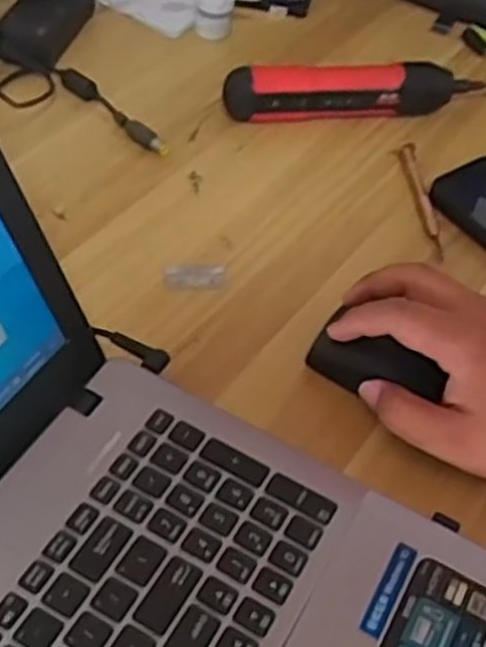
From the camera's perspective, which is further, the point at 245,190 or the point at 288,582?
the point at 245,190

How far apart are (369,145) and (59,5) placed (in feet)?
0.835

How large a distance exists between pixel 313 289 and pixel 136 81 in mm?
243

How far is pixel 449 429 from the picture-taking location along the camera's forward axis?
1.319 ft

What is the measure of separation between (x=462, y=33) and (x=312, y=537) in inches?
19.82

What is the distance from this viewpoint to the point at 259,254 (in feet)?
1.734

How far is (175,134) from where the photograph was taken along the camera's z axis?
1.937ft

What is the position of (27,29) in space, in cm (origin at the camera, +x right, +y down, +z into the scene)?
(-16.4, -22.2, 63.3)

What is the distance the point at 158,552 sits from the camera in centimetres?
35.8

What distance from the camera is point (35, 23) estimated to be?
2.069ft

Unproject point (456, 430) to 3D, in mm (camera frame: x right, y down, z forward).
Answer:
(109, 56, 401)

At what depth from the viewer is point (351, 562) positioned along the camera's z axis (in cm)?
36.2

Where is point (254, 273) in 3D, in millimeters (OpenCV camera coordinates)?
(8, -30, 514)

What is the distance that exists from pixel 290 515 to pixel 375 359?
0.350 feet

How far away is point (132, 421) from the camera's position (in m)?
0.406

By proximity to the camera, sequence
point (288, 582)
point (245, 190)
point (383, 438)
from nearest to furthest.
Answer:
point (288, 582), point (383, 438), point (245, 190)

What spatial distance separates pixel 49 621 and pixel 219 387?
16.3 centimetres

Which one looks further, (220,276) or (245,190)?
(245,190)

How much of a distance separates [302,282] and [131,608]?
24.7 centimetres

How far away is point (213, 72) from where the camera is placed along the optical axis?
661mm

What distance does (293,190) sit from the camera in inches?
22.66

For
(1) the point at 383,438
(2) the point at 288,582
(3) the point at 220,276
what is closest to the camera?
(2) the point at 288,582
